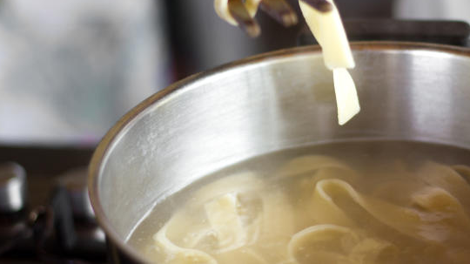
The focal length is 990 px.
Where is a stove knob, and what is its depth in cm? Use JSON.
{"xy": [77, 192], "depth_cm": 69.5}
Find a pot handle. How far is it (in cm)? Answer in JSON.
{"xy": [401, 32], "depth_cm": 59.9}
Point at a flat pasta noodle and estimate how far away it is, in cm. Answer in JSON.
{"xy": [317, 21], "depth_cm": 55.3}
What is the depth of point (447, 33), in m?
0.586
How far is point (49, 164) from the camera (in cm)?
79.3
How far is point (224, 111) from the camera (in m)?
0.592
